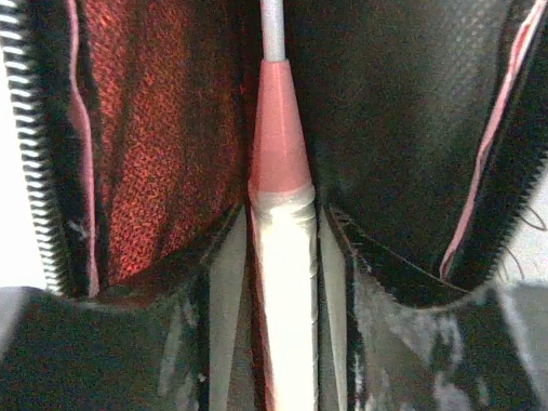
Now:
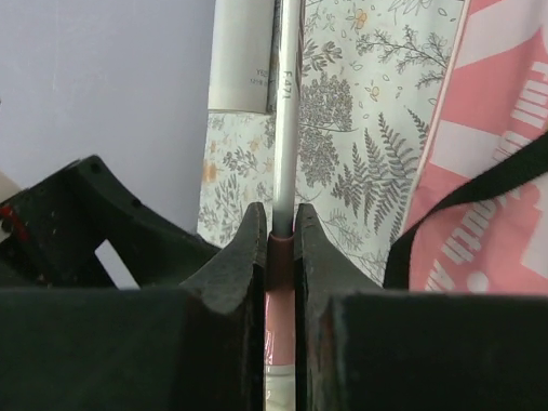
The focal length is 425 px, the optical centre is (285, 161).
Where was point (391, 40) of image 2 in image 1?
out of view
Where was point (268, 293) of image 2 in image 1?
moved
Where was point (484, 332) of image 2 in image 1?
on the gripper
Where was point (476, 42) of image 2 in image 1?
out of view
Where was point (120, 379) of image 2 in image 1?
on the gripper
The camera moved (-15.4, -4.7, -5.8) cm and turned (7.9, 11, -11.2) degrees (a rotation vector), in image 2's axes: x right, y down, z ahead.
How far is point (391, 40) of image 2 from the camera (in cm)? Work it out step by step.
Same point in image 1: out of view, so can't triangulate
Estimated depth ≈ 31.8 cm
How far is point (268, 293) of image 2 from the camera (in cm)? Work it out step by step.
Same point in image 1: it moved, so can't triangulate
Estimated depth ≈ 13.3 cm
